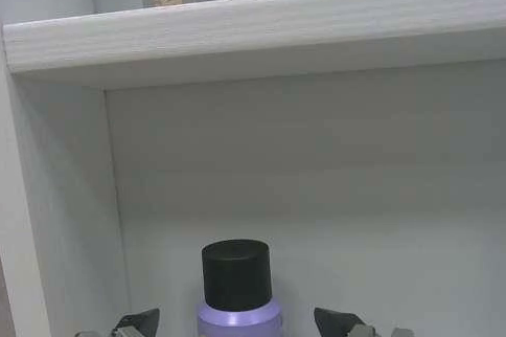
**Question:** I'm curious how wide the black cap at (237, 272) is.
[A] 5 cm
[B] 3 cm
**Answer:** B

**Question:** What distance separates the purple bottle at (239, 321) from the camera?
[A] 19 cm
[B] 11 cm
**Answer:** A

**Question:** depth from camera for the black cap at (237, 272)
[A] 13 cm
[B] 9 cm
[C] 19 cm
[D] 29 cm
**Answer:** C

